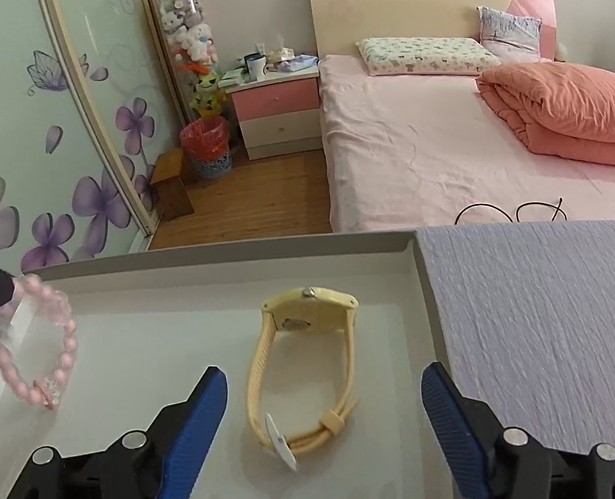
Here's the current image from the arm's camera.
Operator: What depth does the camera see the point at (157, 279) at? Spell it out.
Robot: Twenty-two centimetres.
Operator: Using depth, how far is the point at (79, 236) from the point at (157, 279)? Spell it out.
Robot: One hundred twelve centimetres.
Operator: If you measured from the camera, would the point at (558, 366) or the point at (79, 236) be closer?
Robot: The point at (558, 366).
